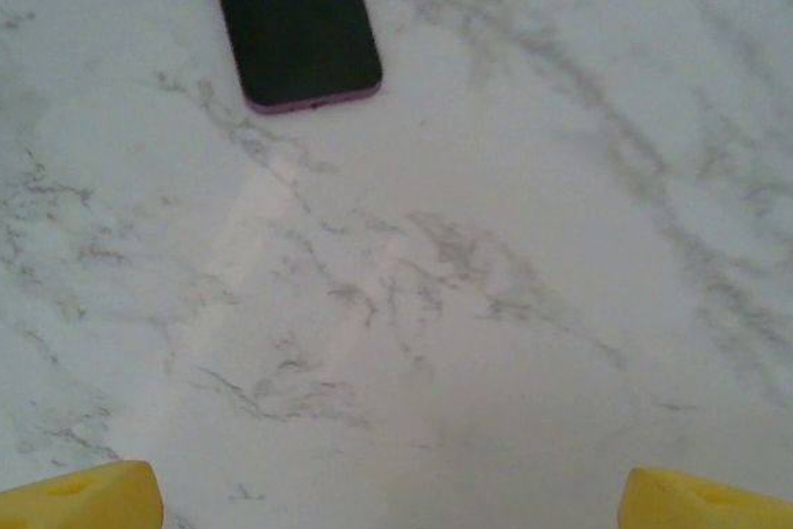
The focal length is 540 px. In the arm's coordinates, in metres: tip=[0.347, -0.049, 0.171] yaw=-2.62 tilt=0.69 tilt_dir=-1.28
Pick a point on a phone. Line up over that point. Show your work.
Phone: pixel (307, 54)
Going straight down, the gripper lands at: (328, 441)
Gap right in the image ≈ -0.016 m
Gap up in the image ≈ 0.188 m
Image right, in the arm's axes = (cos(yaw), sin(yaw)) = (cos(-2.62), sin(-2.62)) = (-0.867, -0.498)
Image up, in the arm's axes = (-sin(yaw), cos(yaw)) = (0.498, -0.867)
Move = gap right * image right + gap up * image up = -0.016 * (-0.867, -0.498) + 0.188 * (0.498, -0.867) = (0.107, -0.155) m
Target = tip + move = (0.347, -0.049) + (0.107, -0.155) = (0.454, -0.204) m
Distance to move = sqrt(0.107^2 + (-0.155)^2) = 0.188 m
Lined up to begin with (within 0.02 m)? 0.188 >= 0.02, so no
